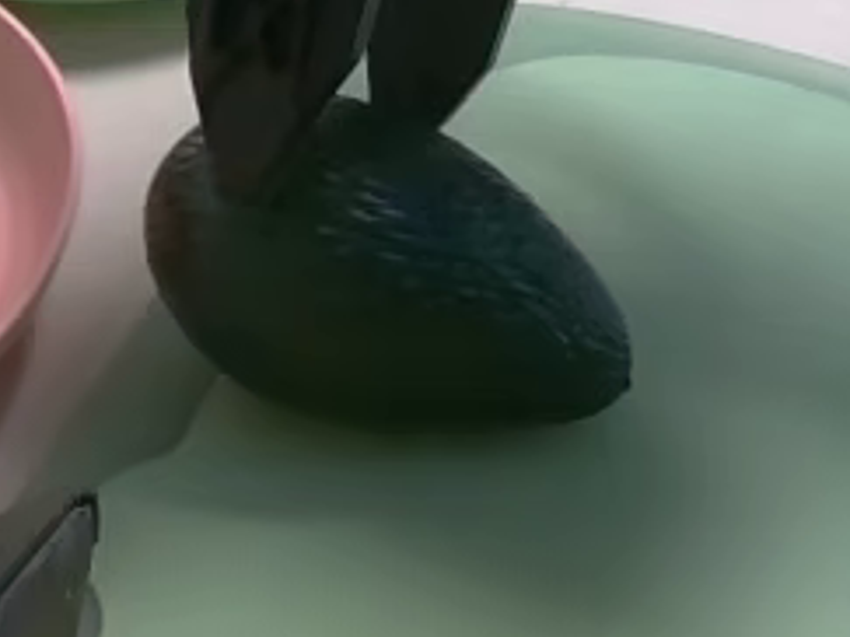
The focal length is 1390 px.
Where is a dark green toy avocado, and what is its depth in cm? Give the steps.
Position in the image: (397, 292)
Opposite edges: (152, 264), (585, 264)
Apparent span = 585 - 152 = 433 px
Real span ≈ 7.7 cm
Depth = focal length · real span / apparent span = 1390 · 7.7 / 433 = 24.7 cm
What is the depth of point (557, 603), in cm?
24.3
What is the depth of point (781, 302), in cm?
29.7
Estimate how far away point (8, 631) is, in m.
0.100
